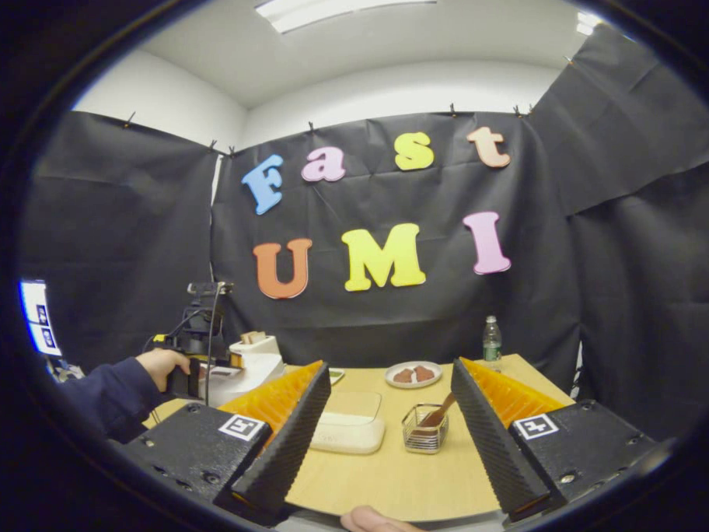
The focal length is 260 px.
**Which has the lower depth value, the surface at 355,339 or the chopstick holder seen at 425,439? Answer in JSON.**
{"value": "chopstick holder seen at 425,439"}

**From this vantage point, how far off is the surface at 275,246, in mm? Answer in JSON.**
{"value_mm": 1214}

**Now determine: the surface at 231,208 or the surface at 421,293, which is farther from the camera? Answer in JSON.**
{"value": "surface at 231,208"}

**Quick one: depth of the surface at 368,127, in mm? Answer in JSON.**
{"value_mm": 1156}

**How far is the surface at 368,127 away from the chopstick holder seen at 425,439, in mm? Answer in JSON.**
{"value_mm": 1464}

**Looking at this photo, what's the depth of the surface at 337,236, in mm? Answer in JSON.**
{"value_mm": 1157}

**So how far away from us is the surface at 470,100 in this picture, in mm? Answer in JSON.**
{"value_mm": 1226}

